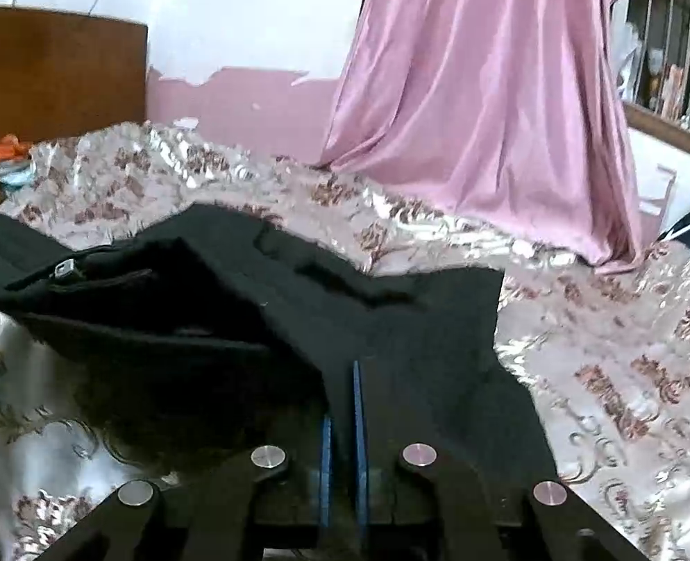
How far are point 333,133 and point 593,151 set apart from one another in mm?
839

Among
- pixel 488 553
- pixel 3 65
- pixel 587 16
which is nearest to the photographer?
pixel 488 553

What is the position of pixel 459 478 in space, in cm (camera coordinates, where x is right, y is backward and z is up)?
(2.1, -6.9, -3.5)

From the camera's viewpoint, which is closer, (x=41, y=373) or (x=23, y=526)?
(x=23, y=526)

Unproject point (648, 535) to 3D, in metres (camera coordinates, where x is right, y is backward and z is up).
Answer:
(0.324, -0.307, -0.275)

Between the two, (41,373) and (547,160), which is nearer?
(41,373)

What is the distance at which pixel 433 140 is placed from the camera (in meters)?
1.32

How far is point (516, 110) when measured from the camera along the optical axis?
1164mm

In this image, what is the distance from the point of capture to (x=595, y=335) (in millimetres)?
699

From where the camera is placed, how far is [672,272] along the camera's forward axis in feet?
3.21

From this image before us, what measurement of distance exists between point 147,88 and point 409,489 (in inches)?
75.62

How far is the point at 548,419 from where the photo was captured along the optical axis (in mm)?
389

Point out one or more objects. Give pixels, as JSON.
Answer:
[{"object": "bed", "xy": [611, 350]}]

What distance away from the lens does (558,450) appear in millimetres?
353

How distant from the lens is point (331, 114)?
127.9cm

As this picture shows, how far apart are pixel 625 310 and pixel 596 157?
51.5 cm

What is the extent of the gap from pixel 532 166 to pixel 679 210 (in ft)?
2.18

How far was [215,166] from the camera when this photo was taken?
1.22 m
